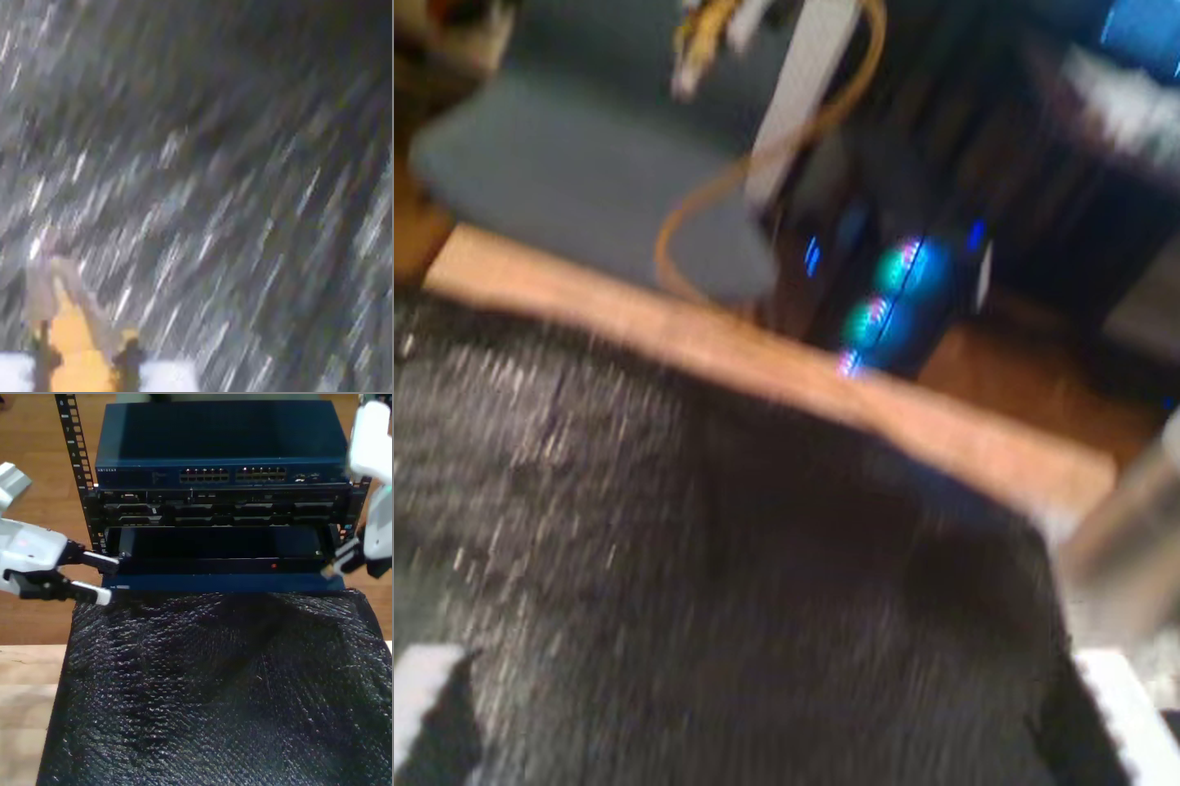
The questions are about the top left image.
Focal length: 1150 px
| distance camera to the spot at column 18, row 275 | 39.7 cm. |
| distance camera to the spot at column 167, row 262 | 41.0 cm. |
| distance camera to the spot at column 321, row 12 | 43.2 cm. |
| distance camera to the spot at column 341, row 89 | 43.2 cm. |
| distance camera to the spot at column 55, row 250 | 40.2 cm. |
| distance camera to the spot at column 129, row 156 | 41.1 cm. |
